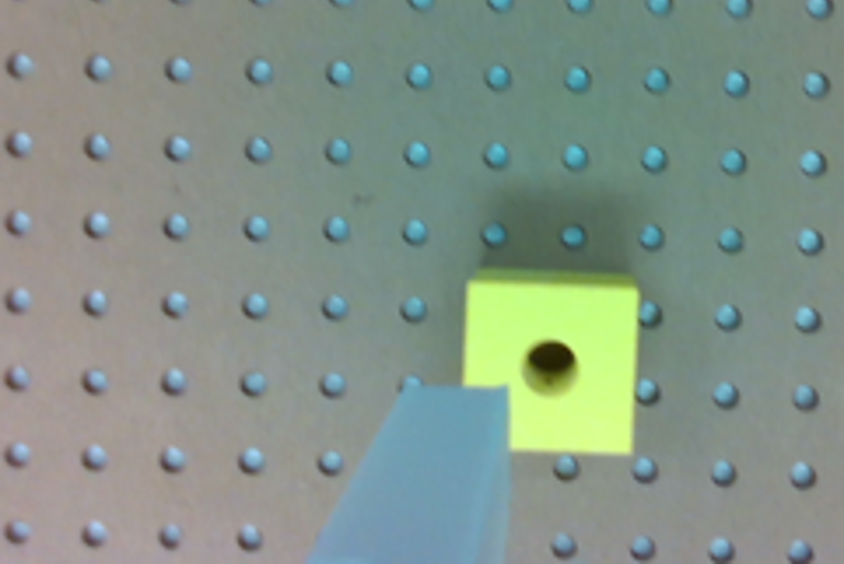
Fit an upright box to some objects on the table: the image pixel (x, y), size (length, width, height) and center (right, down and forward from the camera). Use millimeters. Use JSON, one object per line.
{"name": "yellow block", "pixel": [562, 345], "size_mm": [52, 50, 31], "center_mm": [41, 21, 335]}

